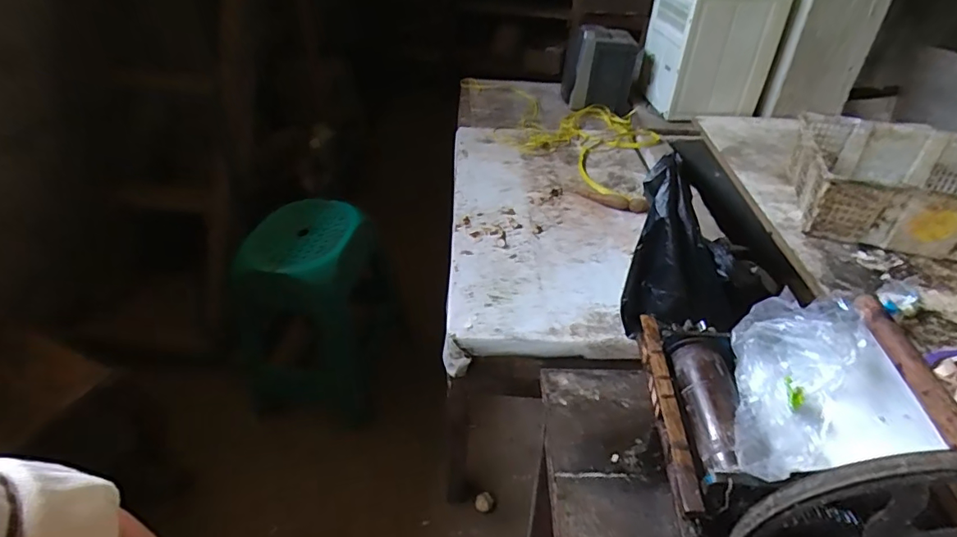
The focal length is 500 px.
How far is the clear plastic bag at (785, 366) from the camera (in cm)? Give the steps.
Edges: (783, 294), (782, 479)
Real size ≈ 17.5 cm
Size in the image = √((783 − 782)² + (479 − 294)²) = 185 px
Depth = focal length × real size ÷ size in the image = 500 × 17.5 ÷ 185 = 47.3 cm
